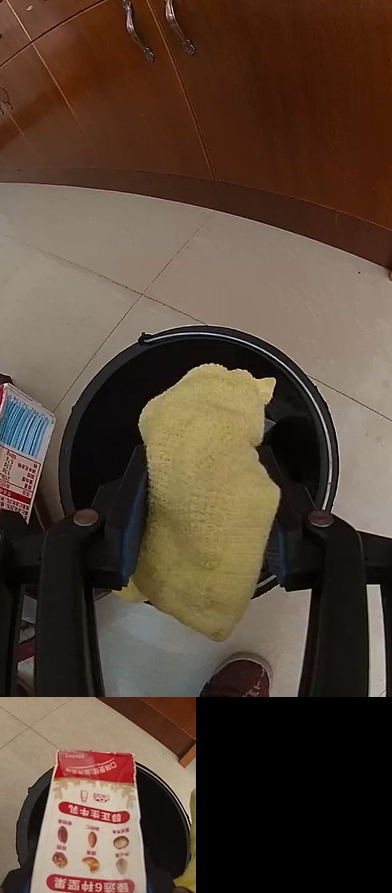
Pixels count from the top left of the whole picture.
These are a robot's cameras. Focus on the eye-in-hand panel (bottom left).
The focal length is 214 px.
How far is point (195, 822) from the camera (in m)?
0.149
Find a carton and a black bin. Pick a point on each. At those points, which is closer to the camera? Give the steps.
Carton: pixel (89, 849), depth ≈ 9.4 cm
Black bin: pixel (166, 803), depth ≈ 31.6 cm
Compare the depths: 9.4 < 31.6
Closer to the camera: carton
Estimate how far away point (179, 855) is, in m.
0.286
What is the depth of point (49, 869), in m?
0.086
